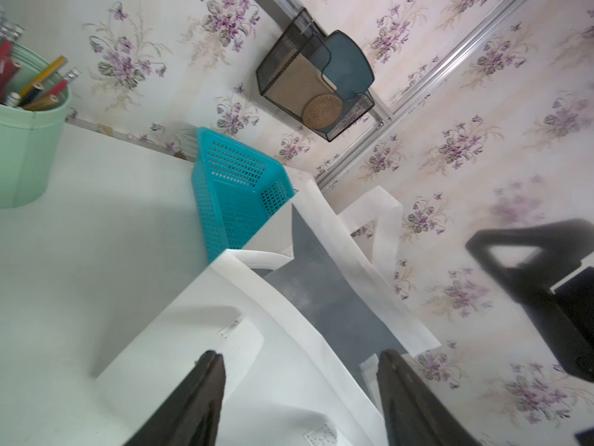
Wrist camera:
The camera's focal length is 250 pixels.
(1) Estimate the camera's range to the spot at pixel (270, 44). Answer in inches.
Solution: Estimated at 20.8 inches.
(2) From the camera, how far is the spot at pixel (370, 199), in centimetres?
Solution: I'd estimate 24.1 centimetres.
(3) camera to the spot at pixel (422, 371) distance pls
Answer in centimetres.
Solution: About 71.2 centimetres from the camera.
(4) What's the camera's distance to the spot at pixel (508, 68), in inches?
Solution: Roughly 25.5 inches.
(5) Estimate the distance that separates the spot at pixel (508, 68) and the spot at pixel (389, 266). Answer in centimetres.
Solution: Approximately 74.8 centimetres.
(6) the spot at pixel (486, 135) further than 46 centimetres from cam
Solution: yes
